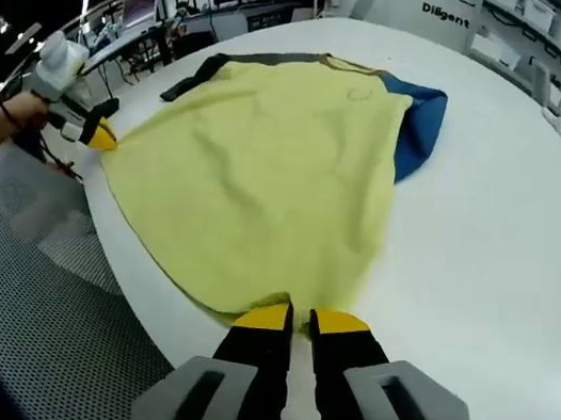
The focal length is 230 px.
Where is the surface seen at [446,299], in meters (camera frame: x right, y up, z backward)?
(0.118, -0.066, -0.121)

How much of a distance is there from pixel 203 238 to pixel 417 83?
0.417m

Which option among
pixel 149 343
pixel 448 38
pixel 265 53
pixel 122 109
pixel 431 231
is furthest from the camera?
pixel 448 38

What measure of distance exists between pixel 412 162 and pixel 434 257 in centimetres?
9.9

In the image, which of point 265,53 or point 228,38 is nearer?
point 265,53

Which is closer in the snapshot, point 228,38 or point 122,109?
point 122,109

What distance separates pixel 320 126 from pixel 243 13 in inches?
82.99

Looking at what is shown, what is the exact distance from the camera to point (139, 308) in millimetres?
138

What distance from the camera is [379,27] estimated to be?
66.1cm

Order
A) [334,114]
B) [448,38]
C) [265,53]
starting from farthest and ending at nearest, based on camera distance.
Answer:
[448,38] > [265,53] > [334,114]

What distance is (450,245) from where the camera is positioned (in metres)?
0.143

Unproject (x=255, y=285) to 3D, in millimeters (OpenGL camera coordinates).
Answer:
(-17, -50, -143)

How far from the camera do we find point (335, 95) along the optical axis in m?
0.267

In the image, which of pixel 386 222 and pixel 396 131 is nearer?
pixel 386 222

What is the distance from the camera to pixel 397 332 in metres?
0.116

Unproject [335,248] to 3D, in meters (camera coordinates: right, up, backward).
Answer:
(0.037, -0.027, -0.149)

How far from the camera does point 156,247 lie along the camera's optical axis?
0.165 metres

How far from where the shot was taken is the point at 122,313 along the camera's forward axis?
0.442 ft

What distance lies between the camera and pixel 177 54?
1.987m

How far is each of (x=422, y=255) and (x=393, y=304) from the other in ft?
0.151

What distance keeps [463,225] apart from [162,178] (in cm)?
29.1

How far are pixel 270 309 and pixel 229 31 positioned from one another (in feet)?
7.990

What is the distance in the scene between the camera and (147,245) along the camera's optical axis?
0.544 feet
